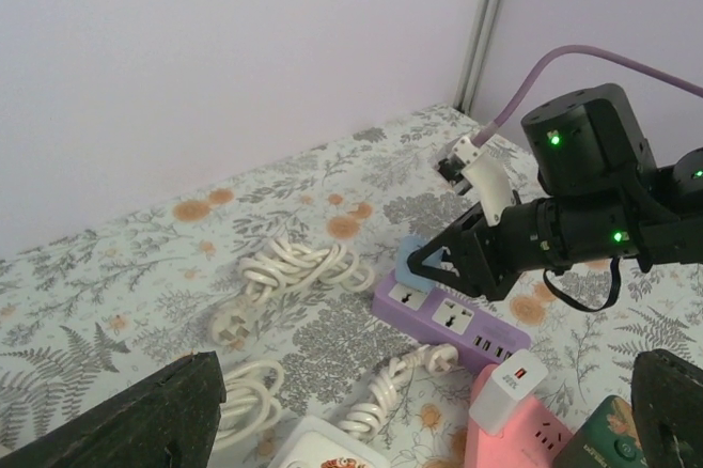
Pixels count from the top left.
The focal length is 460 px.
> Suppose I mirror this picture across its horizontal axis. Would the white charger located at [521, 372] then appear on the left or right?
right
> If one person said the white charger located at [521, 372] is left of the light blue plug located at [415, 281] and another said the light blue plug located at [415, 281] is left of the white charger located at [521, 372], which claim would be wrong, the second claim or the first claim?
the first claim
